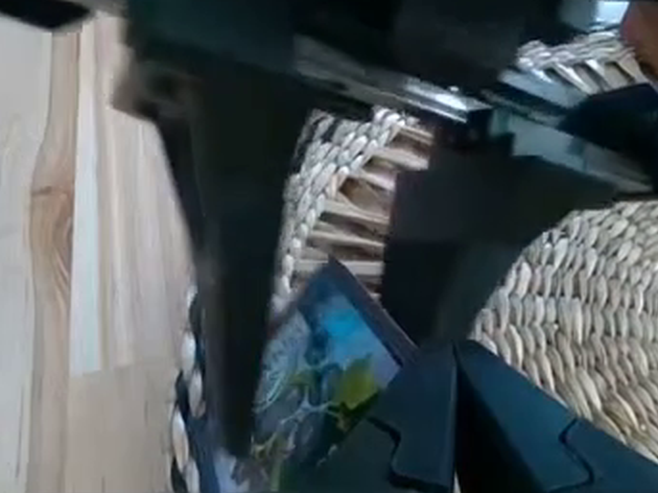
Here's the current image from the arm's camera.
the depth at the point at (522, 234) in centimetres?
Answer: 13.0
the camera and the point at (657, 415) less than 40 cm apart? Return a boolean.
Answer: True
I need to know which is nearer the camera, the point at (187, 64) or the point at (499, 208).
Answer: point at (187, 64)
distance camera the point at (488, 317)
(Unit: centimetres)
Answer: 19.6
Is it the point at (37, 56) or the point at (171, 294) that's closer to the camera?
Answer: point at (171, 294)
